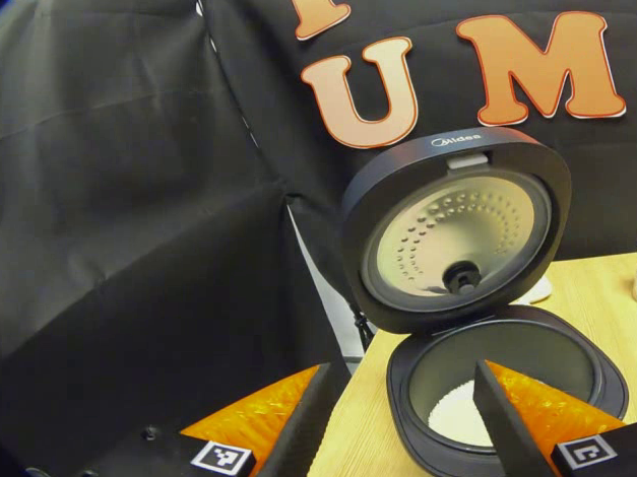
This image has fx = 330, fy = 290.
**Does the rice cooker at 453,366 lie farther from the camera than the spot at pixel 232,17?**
nope

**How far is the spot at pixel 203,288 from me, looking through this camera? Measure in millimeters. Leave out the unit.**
756

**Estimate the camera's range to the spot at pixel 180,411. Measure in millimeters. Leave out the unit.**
615

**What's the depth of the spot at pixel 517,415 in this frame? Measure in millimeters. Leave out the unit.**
81

